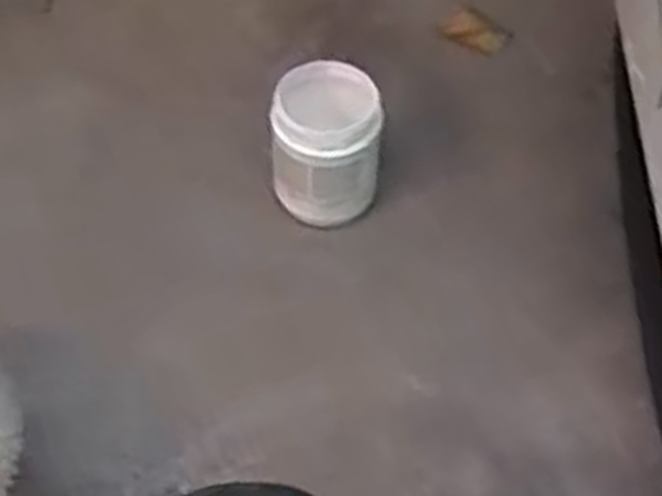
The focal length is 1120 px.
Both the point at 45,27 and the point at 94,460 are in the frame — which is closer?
the point at 94,460

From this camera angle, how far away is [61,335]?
2.995 feet

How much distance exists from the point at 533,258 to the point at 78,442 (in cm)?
42.9

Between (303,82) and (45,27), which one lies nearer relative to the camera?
(303,82)

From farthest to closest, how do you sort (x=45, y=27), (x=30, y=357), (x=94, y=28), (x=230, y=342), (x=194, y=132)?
(x=94, y=28)
(x=45, y=27)
(x=194, y=132)
(x=230, y=342)
(x=30, y=357)

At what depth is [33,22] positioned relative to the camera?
1.222m

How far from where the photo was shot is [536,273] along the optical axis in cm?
101.0

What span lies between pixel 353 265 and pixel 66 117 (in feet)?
1.038

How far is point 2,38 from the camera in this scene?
1241 millimetres

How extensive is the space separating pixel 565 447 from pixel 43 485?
0.430 meters

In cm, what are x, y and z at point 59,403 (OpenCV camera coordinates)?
(-22.3, 12.9, 90.5)

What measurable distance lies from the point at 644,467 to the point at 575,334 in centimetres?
12.1

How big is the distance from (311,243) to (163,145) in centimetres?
18.6

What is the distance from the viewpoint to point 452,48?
3.885 feet

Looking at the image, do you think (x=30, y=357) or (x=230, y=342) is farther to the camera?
(x=230, y=342)

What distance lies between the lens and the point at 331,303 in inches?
40.48

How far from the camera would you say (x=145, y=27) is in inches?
56.11

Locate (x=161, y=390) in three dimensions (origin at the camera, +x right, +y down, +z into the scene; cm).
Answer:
(-14.1, 11.9, 92.5)

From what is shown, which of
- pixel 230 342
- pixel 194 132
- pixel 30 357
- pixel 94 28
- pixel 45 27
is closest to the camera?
pixel 30 357

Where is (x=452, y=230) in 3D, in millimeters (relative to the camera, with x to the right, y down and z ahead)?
(110, -16, 1046)

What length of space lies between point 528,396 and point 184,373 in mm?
293

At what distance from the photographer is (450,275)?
3.371ft

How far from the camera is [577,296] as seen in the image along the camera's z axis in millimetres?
993
